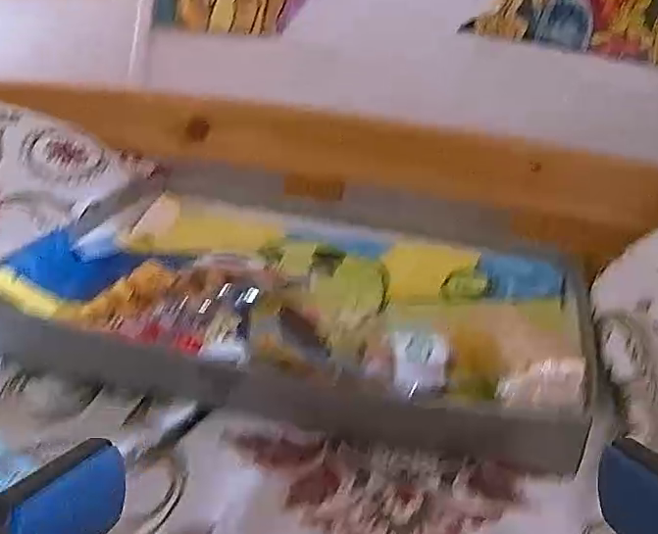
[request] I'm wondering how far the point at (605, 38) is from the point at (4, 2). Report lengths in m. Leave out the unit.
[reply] 0.610
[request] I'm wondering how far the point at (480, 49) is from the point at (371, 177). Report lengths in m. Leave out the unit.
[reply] 0.160
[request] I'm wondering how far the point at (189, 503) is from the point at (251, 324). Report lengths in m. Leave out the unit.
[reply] 0.146
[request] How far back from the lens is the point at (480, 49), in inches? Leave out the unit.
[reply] 24.8
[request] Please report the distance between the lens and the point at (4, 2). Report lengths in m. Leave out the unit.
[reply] 0.698
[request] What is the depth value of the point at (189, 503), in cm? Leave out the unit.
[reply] 32.0
